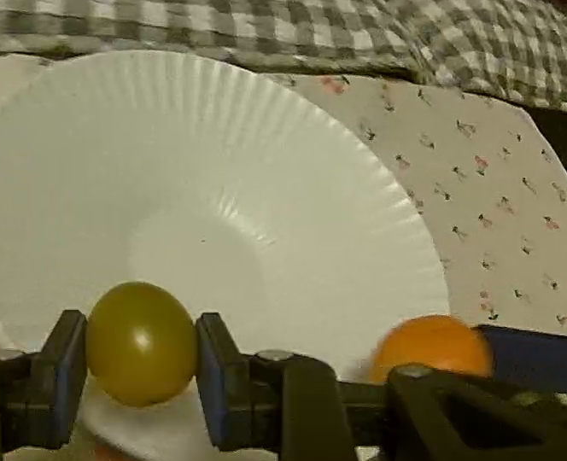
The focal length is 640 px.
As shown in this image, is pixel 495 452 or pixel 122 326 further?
pixel 122 326

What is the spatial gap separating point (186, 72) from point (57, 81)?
0.07 m

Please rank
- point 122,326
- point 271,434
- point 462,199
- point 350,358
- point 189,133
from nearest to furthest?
1. point 271,434
2. point 122,326
3. point 350,358
4. point 189,133
5. point 462,199

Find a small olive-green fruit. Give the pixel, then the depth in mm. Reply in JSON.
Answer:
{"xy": [140, 342], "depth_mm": 138}

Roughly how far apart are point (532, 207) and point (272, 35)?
0.737 feet

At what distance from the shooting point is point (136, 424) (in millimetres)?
191

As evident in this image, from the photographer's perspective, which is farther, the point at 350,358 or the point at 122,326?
the point at 350,358

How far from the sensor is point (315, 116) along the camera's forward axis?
32.9cm

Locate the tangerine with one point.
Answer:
(430, 348)

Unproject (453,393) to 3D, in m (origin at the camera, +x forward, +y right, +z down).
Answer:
(0.098, 0.028, 0.026)

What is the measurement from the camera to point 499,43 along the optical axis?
1.742 feet

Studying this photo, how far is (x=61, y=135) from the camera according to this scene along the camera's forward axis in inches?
10.16

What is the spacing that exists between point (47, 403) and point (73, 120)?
188 millimetres

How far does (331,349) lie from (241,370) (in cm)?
15.6

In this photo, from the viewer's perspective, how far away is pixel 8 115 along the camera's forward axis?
0.781ft

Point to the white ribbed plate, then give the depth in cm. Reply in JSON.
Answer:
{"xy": [194, 150], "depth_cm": 30.8}

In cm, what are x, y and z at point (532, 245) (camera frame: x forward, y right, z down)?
(41.9, 17.4, 1.3)

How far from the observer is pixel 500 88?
1.723 feet

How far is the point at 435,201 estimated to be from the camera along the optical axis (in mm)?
405

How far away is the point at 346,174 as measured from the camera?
0.32 metres
